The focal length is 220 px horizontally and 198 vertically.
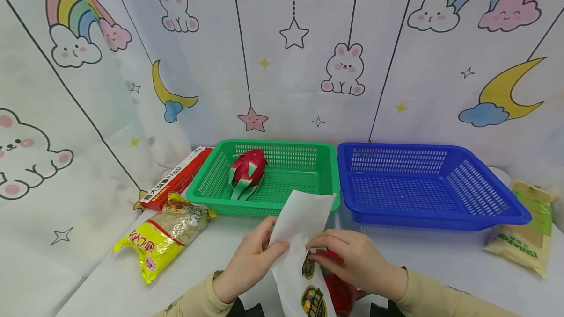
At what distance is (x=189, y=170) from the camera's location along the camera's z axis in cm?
67.5

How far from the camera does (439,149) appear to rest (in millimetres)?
615

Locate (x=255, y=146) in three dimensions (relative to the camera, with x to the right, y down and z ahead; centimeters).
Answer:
(-8.2, -4.3, 68.2)

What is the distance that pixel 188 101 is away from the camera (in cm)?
70.7

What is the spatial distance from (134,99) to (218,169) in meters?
0.288

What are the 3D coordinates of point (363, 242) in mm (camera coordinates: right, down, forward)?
(110, 128, 303)

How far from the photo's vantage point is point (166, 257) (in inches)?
17.83

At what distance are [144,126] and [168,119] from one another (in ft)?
0.313

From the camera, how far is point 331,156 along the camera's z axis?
0.592m

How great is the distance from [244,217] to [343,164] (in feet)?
0.972

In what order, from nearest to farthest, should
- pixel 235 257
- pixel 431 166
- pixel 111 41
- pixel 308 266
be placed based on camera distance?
pixel 235 257 → pixel 308 266 → pixel 111 41 → pixel 431 166

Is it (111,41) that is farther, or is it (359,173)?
(359,173)

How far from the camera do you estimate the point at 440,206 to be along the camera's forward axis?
57.0 cm

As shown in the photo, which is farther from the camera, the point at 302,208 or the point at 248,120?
the point at 248,120

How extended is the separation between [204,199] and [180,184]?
0.150 m

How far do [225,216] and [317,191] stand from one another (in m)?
0.258

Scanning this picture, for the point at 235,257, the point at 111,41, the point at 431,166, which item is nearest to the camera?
the point at 235,257

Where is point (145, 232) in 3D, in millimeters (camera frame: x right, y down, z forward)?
(-295, 179, 477)

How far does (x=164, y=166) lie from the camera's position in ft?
2.259

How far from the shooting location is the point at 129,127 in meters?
0.537

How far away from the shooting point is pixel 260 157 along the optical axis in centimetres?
62.3

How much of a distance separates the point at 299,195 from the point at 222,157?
1.347ft

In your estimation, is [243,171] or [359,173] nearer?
[243,171]
